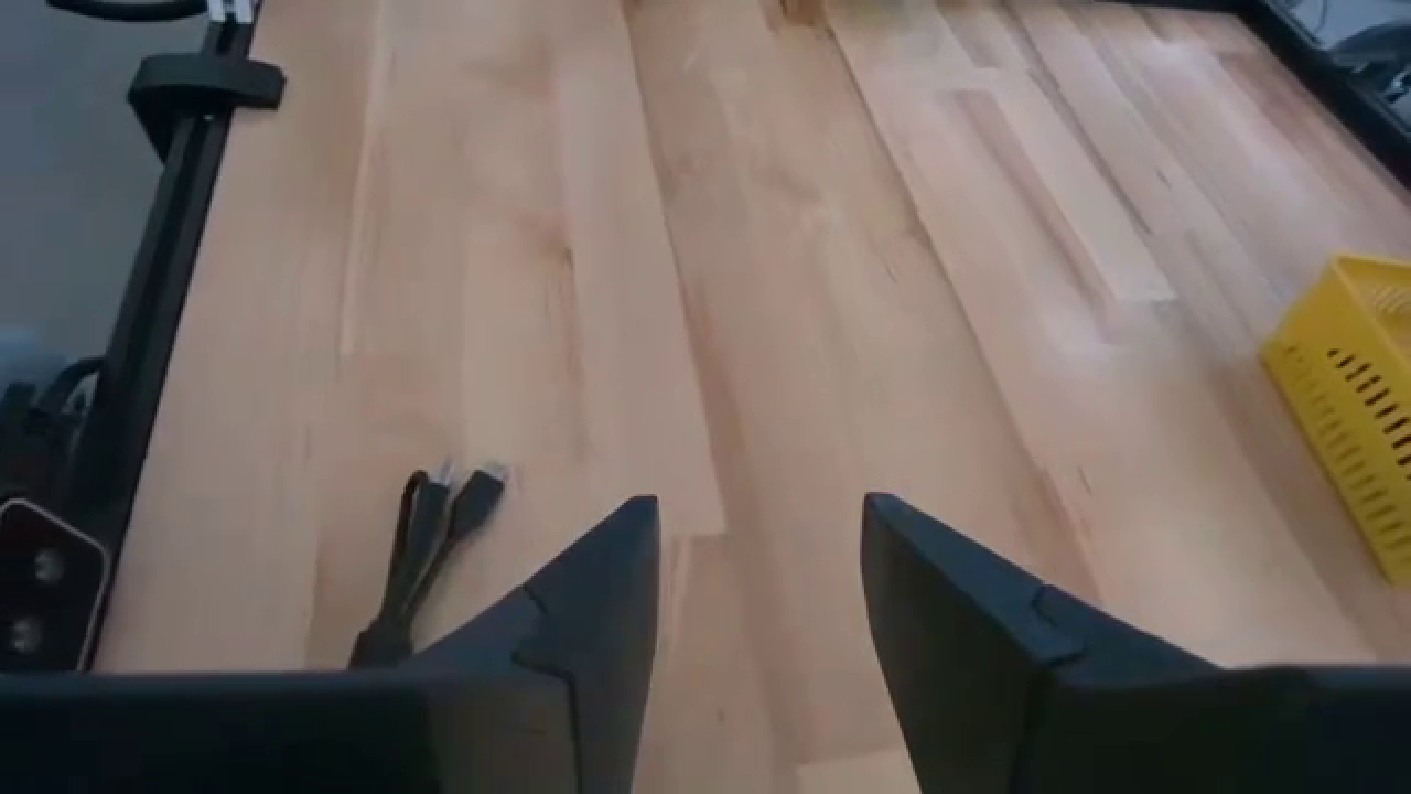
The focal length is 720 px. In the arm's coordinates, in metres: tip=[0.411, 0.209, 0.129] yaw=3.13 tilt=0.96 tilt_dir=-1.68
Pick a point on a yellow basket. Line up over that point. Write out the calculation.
Yellow basket: at (1339, 345)
Going straight down, the gripper lands at: (668, 707)
Offset right in the image ≈ 0.296 m
Offset up in the image ≈ 0.155 m
Image right, in the arm's axes = (cos(yaw), sin(yaw)) = (cos(3.13), sin(3.13)) = (-1.000, 0.012)
Image up, in the arm's axes = (-sin(yaw), cos(yaw)) = (-0.012, -1.000)
Move = offset right * image right + offset up * image up = 0.296 * (-1.000, 0.012) + 0.155 * (-0.012, -1.000) = (-0.298, -0.151) m
New position = tip + move = (0.411, 0.209) + (-0.298, -0.151) = (0.113, 0.058) m
Distance to move = sqrt((-0.298)^2 + (-0.151)^2) = 0.334 m
Lined up already (within 0.02 m)? 0.334 >= 0.02, so no
